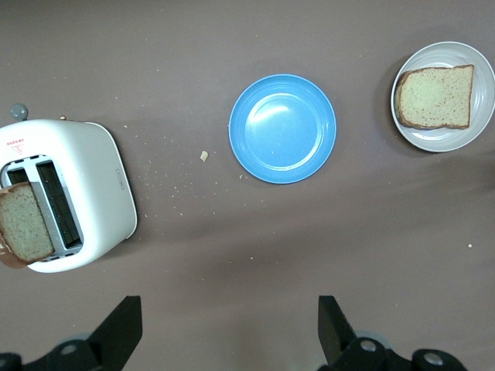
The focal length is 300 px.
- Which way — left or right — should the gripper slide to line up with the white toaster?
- left
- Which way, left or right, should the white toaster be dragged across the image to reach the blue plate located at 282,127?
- right
